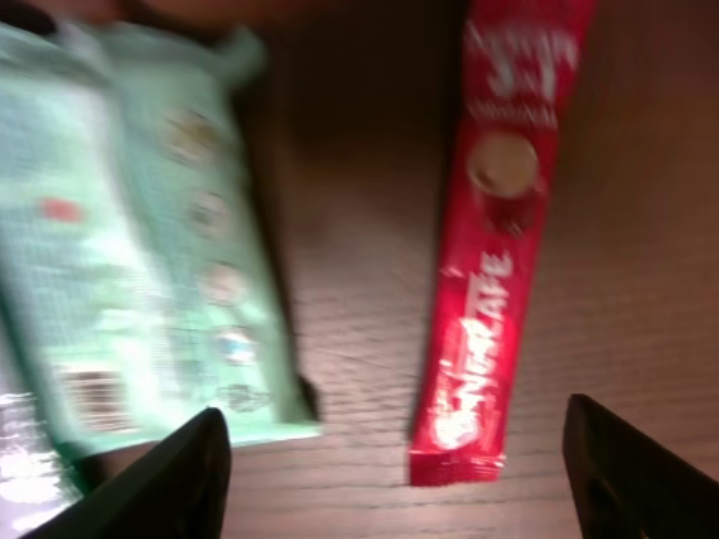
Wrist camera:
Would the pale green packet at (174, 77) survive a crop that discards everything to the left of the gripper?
no
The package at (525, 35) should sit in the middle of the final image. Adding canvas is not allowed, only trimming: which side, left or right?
left
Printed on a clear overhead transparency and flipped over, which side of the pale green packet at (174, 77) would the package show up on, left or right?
left
